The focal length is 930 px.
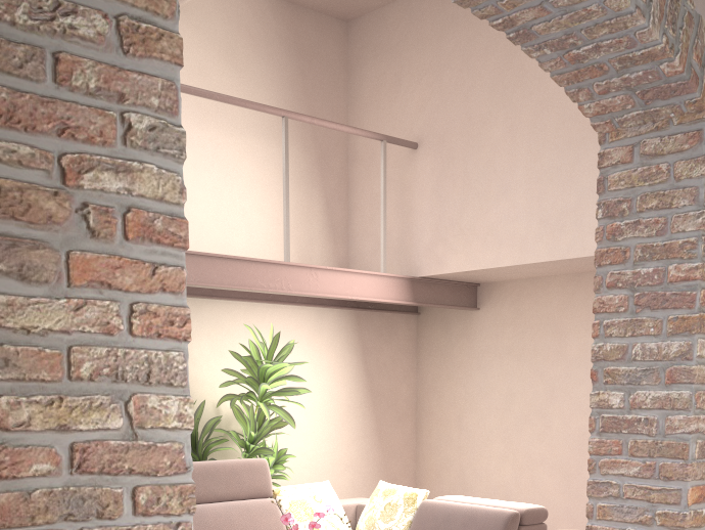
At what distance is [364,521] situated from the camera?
5.98 m

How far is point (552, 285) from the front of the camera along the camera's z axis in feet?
23.3

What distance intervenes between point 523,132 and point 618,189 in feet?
11.4

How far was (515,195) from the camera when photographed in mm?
6573

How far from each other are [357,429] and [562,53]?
5068mm

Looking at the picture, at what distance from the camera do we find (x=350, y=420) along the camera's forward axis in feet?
25.0

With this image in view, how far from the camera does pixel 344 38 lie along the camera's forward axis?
8087 millimetres

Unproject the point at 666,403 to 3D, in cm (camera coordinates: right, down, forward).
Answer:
(100, 43, 291)

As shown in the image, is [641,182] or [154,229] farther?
[641,182]

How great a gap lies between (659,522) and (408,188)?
477cm

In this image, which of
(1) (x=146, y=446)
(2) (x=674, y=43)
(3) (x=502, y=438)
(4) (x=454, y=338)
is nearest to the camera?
(1) (x=146, y=446)

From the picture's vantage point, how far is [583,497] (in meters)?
6.63

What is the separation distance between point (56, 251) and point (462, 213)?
18.1ft

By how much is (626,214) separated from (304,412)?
4.57 m

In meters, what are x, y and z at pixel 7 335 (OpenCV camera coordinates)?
(-0.55, 0.11, 1.53)

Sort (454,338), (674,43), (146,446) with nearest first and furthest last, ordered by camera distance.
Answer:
(146,446)
(674,43)
(454,338)

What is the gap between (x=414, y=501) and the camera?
5827 mm

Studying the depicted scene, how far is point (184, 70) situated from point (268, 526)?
3272 mm

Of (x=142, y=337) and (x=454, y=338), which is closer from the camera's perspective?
(x=142, y=337)

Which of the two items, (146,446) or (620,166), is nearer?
(146,446)

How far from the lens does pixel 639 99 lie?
3.06 metres

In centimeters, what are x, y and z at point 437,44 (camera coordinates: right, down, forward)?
(62, -152, 730)

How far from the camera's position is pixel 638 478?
297 cm
